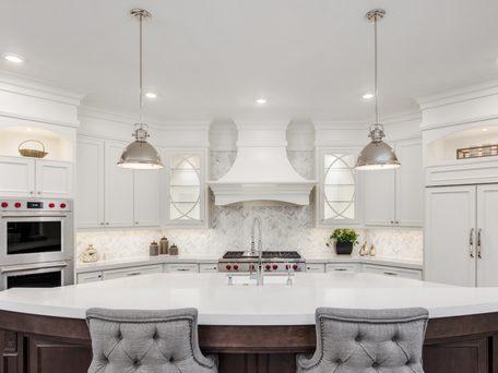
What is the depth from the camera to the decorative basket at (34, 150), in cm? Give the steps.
Opposite edges: (18, 148), (48, 152)
Actual span across the line of sight ≈ 32.1 cm
Span in pixels = √((48 − 18)² + (152 − 148)²) = 30 px
Focal length ≈ 350 px
Depth = focal length × actual span / span in pixels = 350 × 32.1 / 30 = 374.5 cm
